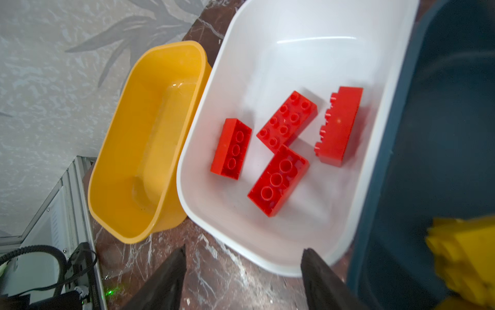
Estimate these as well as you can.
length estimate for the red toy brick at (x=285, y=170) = 63mm
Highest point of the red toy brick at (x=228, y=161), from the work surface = 36mm
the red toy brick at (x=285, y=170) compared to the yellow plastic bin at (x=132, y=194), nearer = the red toy brick
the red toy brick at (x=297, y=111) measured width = 35mm
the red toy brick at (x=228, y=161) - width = 34mm
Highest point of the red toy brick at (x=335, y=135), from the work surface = 37mm
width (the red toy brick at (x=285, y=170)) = 34mm
